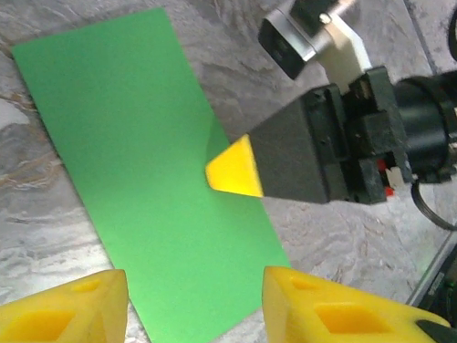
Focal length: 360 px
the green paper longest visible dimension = 21.4cm
